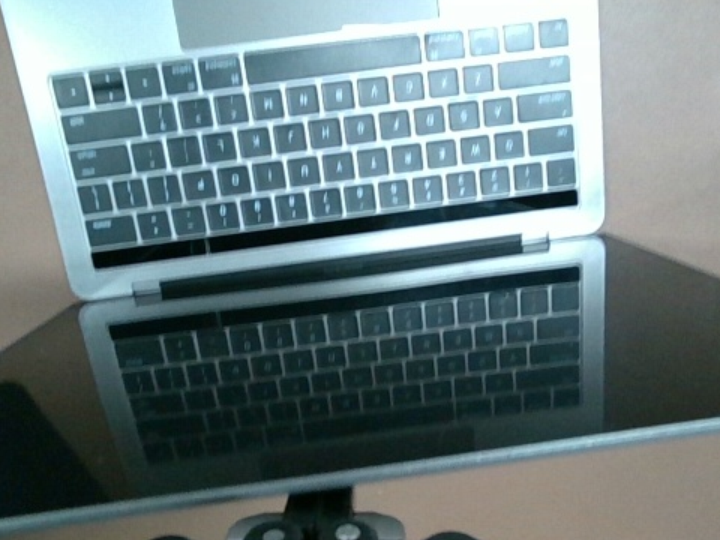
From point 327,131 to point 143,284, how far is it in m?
0.132

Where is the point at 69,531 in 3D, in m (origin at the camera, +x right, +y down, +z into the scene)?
(-0.180, 0.162, 0.359)

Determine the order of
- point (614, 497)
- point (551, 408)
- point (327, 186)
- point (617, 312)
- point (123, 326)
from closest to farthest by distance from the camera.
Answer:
1. point (551, 408)
2. point (617, 312)
3. point (123, 326)
4. point (327, 186)
5. point (614, 497)

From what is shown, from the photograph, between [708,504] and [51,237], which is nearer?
[51,237]

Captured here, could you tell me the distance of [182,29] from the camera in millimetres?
295

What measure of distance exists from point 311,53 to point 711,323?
0.222 m

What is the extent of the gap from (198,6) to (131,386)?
0.642 feet

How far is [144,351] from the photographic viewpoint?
239 mm

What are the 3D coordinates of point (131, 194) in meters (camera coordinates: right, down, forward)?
(-0.123, -0.041, 0.312)

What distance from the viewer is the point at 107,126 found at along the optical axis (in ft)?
0.995

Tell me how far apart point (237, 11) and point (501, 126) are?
0.496 feet

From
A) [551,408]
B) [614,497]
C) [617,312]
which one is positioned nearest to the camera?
[551,408]

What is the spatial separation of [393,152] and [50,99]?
18.1 cm

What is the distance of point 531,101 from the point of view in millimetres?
314

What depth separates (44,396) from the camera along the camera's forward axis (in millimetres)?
202

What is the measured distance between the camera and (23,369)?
0.232 m

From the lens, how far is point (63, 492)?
0.465 feet

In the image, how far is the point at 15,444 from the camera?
0.554ft

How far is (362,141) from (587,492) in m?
0.265

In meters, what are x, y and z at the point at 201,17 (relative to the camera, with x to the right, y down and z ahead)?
(-0.080, -0.129, 0.294)

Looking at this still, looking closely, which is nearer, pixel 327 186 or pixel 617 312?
pixel 617 312

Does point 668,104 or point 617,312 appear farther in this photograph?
point 668,104

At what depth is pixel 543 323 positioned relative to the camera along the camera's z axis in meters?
0.216
